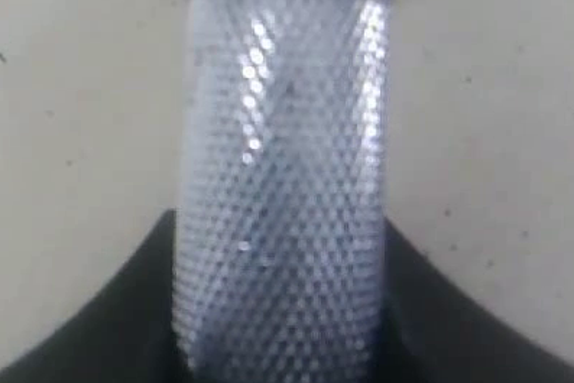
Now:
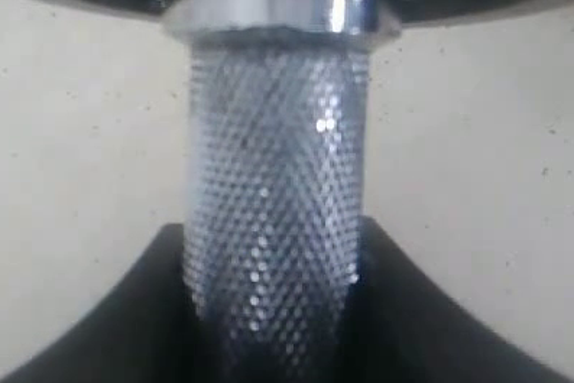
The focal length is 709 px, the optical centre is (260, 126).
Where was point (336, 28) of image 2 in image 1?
moved
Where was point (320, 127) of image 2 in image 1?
moved
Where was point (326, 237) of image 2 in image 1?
moved
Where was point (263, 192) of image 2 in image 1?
moved
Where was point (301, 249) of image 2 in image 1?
moved
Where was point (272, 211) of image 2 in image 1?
moved
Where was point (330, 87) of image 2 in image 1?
moved
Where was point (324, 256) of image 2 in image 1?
moved
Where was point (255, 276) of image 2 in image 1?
moved
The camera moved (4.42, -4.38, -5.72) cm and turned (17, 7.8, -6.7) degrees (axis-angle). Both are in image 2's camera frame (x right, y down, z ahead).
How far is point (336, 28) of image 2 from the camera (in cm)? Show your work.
Match in image 1: it moved, so can't triangulate
Depth ≈ 8.7 cm
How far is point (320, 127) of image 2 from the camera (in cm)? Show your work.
Match in image 1: it moved, so can't triangulate
Depth ≈ 9.0 cm
